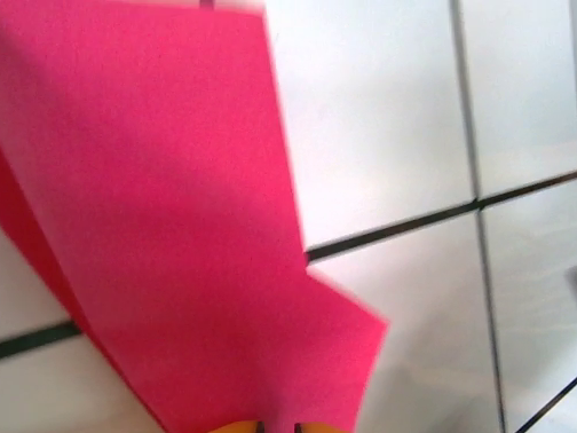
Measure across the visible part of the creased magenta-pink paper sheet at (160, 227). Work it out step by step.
Actual span ≈ 6.5 cm
Opposite edges: (64, 304), (280, 132)
Apparent span = √((280 − 64)² + (304 − 132)²) = 276 px
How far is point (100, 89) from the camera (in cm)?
8.8
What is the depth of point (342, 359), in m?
0.111
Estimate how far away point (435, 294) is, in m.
0.157
